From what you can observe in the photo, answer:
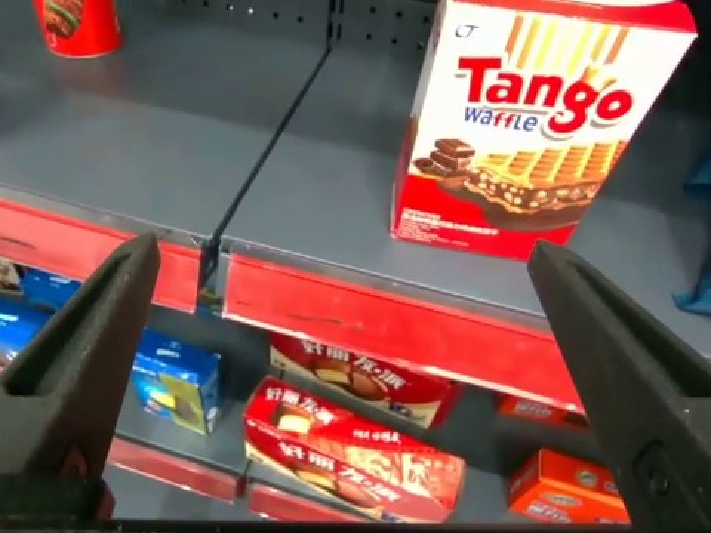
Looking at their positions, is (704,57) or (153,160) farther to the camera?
(704,57)

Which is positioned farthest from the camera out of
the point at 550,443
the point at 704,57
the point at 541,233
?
the point at 550,443

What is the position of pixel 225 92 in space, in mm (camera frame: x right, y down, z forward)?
(-111, -149, 406)

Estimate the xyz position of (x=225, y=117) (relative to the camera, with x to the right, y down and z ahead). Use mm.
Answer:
(-105, -120, 382)

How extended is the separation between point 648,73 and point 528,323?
0.133 meters

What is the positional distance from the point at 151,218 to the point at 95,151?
8.7cm

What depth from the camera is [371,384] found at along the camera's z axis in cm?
63.9

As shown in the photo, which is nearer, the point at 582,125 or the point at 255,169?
the point at 582,125

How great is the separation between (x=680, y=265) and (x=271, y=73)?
0.351 meters

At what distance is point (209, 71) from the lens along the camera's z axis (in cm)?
42.9

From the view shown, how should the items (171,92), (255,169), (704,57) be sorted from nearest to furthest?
(255,169) < (171,92) < (704,57)

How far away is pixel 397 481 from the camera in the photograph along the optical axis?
1.656ft

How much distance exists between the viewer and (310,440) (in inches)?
20.59

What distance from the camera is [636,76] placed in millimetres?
221

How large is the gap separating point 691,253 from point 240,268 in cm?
28.9

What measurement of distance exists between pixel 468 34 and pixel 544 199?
0.331 ft

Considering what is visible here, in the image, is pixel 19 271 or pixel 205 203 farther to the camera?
pixel 19 271

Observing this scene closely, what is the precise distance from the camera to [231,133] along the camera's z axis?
367 millimetres

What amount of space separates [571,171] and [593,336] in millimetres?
180

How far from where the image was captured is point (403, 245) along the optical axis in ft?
1.006

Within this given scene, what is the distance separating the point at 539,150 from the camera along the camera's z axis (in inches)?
9.92

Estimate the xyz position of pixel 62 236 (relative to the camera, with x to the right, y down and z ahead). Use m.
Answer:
(-0.187, -0.019, 0.295)

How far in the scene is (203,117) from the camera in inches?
14.90
